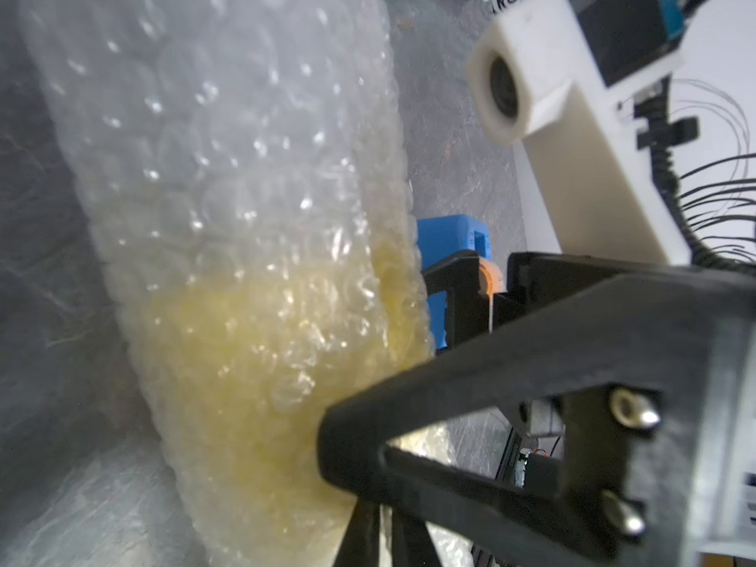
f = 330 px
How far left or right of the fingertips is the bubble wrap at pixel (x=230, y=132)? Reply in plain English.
About 0.03 metres left.
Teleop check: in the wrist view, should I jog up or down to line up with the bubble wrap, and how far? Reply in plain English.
That's 0.09 metres up, gripper frame.
